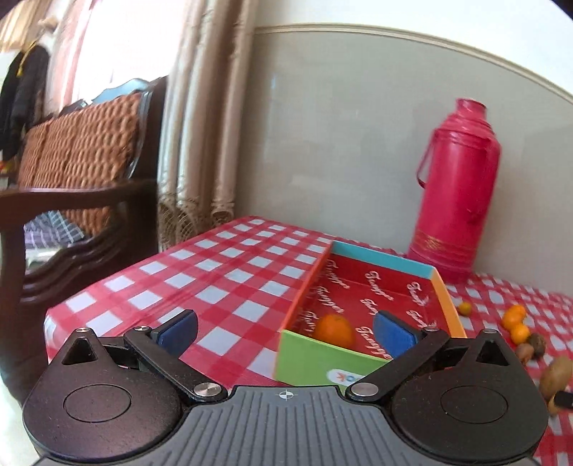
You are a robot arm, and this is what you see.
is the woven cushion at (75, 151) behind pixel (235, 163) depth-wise yes
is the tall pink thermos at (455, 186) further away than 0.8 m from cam no
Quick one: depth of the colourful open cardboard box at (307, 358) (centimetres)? 18.7 cm
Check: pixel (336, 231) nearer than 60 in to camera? yes
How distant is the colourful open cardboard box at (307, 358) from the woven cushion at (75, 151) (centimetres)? 111.9 cm
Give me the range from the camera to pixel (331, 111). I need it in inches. 22.9 in
